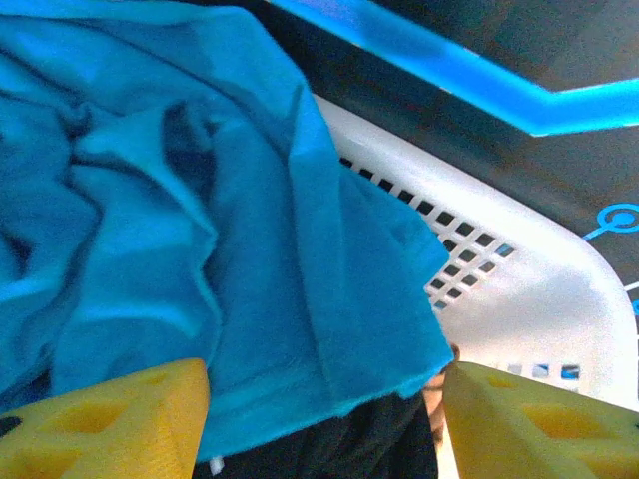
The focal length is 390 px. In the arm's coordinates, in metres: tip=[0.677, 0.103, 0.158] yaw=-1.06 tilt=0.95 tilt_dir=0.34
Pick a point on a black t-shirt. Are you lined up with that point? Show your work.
Black t-shirt: pixel (382, 441)
Where the gripper would land if it went straight down: (300, 392)
Error right in the image ≈ 0.039 m
Error up in the image ≈ -0.014 m
Image right, in the arm's axes = (cos(yaw), sin(yaw)) = (cos(-1.06), sin(-1.06)) = (0.489, -0.872)
Image up, in the arm's axes = (-sin(yaw), cos(yaw)) = (0.872, 0.489)
Move = error right × image right + error up × image up = 0.039 × (0.489, -0.872) + (-0.014) × (0.872, 0.489) = (0.007, -0.041) m
Goal = tip + move = (0.677, 0.103) + (0.007, -0.041) = (0.684, 0.062) m
Distance to move = √(0.007² + (-0.041)²) = 0.042 m
Lined up (within 0.02 m)? 0.042 ≥ 0.02, so no
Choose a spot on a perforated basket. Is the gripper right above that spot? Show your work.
Perforated basket: pixel (531, 303)
Where the gripper would land if it went straight down: (300, 392)
Error right in the image ≈ 0.106 m
Error up in the image ≈ 0.042 m
Image right, in the arm's axes = (cos(yaw), sin(yaw)) = (cos(-1.06), sin(-1.06)) = (0.489, -0.872)
Image up, in the arm's axes = (-sin(yaw), cos(yaw)) = (0.872, 0.489)
Move = error right × image right + error up × image up = 0.106 × (0.489, -0.872) + 0.042 × (0.872, 0.489) = (0.088, -0.072) m
Goal = tip + move = (0.677, 0.103) + (0.088, -0.072) = (0.765, 0.031) m
Distance to move = √(0.088² + (-0.072)²) = 0.114 m
Lined up (within 0.02 m)? 0.114 ≥ 0.02, so no
